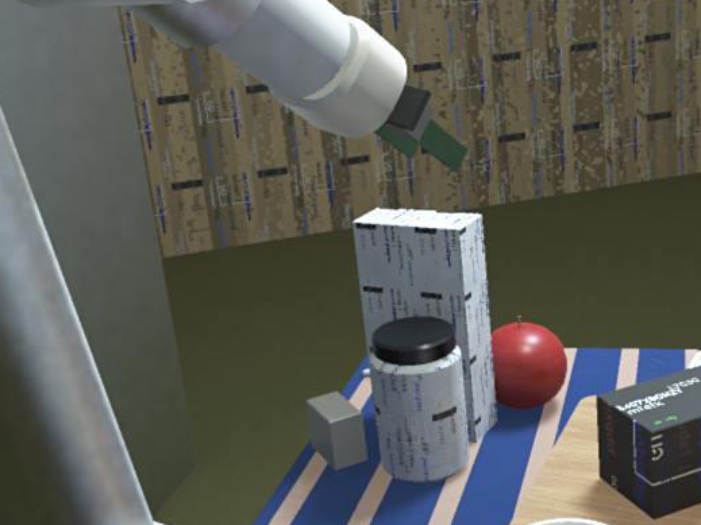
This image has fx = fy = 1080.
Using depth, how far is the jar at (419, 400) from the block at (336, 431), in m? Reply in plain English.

That's roughly 0.088 m.

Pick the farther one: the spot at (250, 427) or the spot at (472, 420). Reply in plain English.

the spot at (250, 427)

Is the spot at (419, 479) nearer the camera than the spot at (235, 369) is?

Yes

